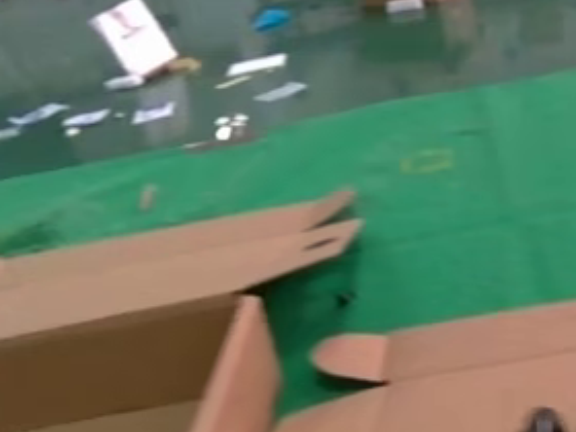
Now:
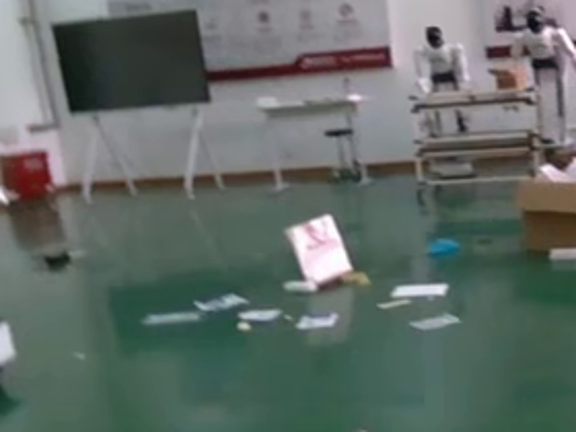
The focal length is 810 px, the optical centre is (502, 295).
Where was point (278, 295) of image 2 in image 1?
[102, 95]
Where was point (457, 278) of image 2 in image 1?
[294, 48]
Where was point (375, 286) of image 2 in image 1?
[207, 71]
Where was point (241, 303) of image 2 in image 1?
[62, 110]
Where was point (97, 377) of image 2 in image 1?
out of view
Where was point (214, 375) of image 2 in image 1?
hidden
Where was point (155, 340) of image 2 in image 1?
out of view
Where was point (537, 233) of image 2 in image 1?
out of view
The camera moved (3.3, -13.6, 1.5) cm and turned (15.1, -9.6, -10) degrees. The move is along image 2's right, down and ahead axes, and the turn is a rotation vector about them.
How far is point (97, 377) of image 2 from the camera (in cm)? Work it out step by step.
In image 1: out of view, so can't triangulate
Estimated depth ≈ 307.7 cm
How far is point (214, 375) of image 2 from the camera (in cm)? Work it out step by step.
In image 1: hidden, so can't triangulate
Estimated depth ≈ 302.8 cm
